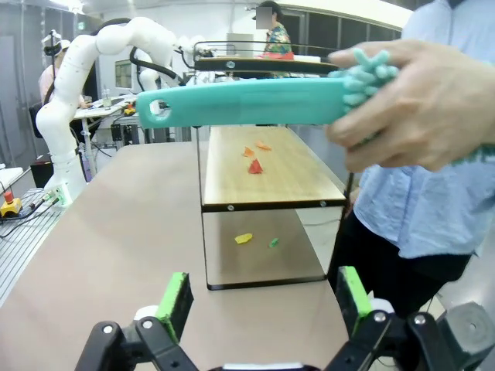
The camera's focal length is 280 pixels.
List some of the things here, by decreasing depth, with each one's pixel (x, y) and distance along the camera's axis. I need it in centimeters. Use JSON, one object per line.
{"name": "white desk", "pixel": [83, 114], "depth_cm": 220.0}
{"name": "white desk", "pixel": [8, 176], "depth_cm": 91.8}
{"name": "red emergency stop button", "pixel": [8, 196], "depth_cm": 80.0}
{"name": "yellow crumpled object", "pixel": [244, 238], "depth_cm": 55.5}
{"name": "red crumpled object", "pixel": [255, 167], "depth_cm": 46.3}

